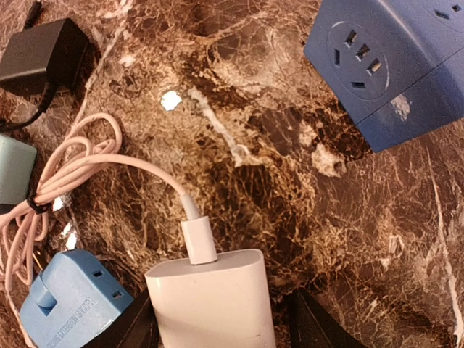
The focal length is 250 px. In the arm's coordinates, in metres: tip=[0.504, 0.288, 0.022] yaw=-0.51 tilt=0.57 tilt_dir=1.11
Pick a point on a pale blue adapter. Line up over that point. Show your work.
Pale blue adapter: pixel (18, 155)
Spot straight below the gripper: (225, 300)
Gap right in the image ≈ -0.100 m
Gap up in the image ≈ 0.061 m
Image right, in the arm's axes = (cos(yaw), sin(yaw)) = (cos(-0.51), sin(-0.51)) = (0.873, -0.488)
Image up, in the arm's axes = (-sin(yaw), cos(yaw)) = (0.488, 0.873)
Move = gap right * image right + gap up * image up = -0.100 * (0.873, -0.488) + 0.061 * (0.488, 0.873) = (-0.058, 0.102) m
Goal = tip + move = (0.504, 0.288) + (-0.058, 0.102) = (0.446, 0.390) m
Distance to move = sqrt((-0.058)^2 + 0.102^2) = 0.117 m
Already lined up (within 0.02 m)? 0.117 >= 0.02, so no
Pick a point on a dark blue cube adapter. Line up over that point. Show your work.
Dark blue cube adapter: pixel (388, 56)
Spot straight below the gripper: (225, 300)
Gap right in the image ≈ 0.052 m
Gap up in the image ≈ 0.083 m
Image right, in the arm's axes = (cos(yaw), sin(yaw)) = (cos(-0.51), sin(-0.51)) = (0.873, -0.488)
Image up, in the arm's axes = (-sin(yaw), cos(yaw)) = (0.488, 0.873)
Move = gap right * image right + gap up * image up = 0.052 * (0.873, -0.488) + 0.083 * (0.488, 0.873) = (0.086, 0.047) m
Goal = tip + move = (0.504, 0.288) + (0.086, 0.047) = (0.590, 0.335) m
Distance to move = sqrt(0.086^2 + 0.047^2) = 0.098 m
Already lined up (within 0.02 m)? 0.098 >= 0.02, so no
